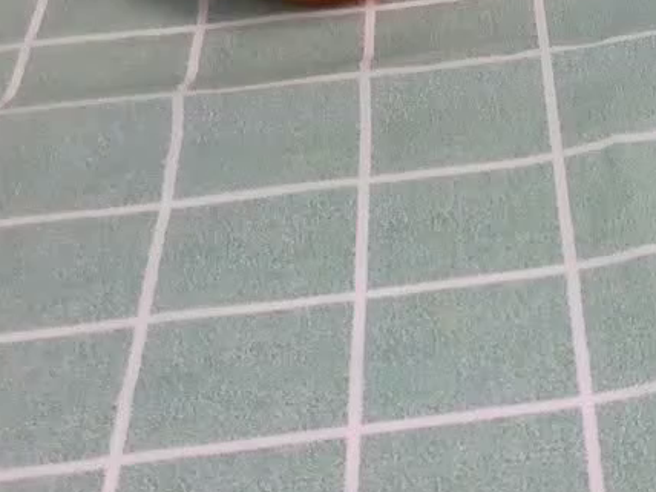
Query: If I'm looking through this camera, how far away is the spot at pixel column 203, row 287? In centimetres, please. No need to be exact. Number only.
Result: 34
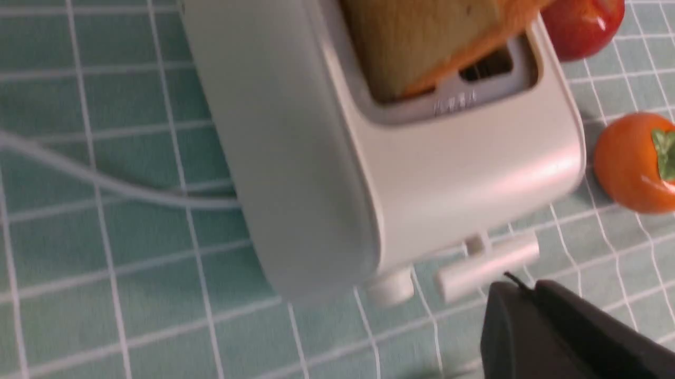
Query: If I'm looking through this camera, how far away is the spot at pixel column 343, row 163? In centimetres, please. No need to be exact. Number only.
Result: 17
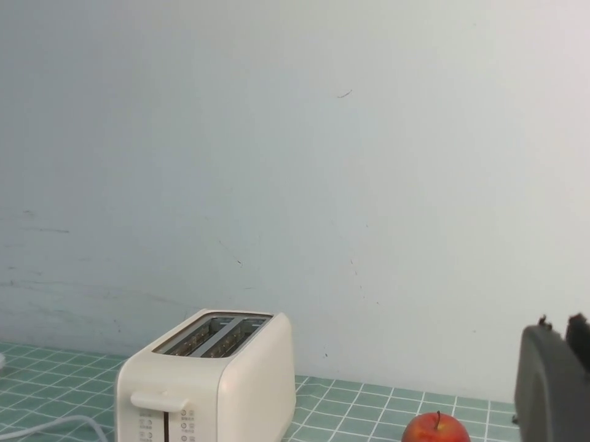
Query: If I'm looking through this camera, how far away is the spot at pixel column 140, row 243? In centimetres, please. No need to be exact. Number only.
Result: 100
